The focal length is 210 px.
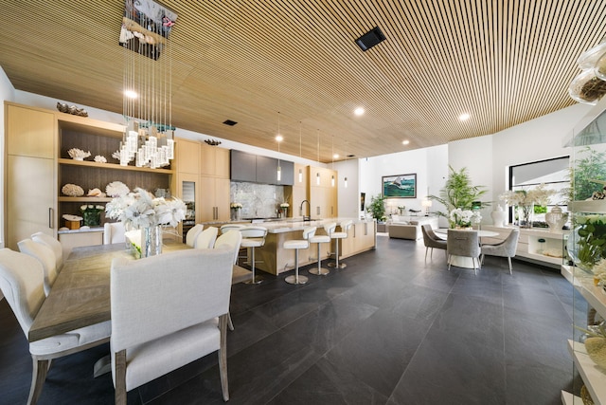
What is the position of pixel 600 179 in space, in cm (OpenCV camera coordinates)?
(160, -12, 111)

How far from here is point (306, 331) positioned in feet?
6.78

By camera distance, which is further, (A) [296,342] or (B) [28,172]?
(B) [28,172]

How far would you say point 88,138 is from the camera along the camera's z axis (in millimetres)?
3789

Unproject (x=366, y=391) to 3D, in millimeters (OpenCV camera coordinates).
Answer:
(436, 1285, 1410)

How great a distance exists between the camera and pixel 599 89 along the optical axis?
1.06m

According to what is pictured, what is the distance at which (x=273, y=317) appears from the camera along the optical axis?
2.32 m

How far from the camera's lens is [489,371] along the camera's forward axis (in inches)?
62.3

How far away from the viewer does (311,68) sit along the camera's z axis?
2.77 metres

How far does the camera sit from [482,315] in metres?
2.37

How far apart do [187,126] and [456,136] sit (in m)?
6.81

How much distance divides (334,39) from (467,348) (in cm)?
330

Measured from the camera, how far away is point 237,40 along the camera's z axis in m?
2.28

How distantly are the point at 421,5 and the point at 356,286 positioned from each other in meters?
3.37

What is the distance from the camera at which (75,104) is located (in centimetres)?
363

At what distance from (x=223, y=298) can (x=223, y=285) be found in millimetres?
88

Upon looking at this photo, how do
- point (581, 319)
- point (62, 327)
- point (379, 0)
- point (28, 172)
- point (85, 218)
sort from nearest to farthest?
point (62, 327), point (581, 319), point (379, 0), point (28, 172), point (85, 218)

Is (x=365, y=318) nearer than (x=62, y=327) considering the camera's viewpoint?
No

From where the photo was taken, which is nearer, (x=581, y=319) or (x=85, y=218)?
(x=581, y=319)

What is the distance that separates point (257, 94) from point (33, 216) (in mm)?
3765

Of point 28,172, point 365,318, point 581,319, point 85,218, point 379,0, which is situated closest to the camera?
point 581,319

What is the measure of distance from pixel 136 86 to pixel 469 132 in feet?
23.3

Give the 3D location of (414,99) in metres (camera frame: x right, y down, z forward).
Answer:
(1.93, -1.79, 3.58)
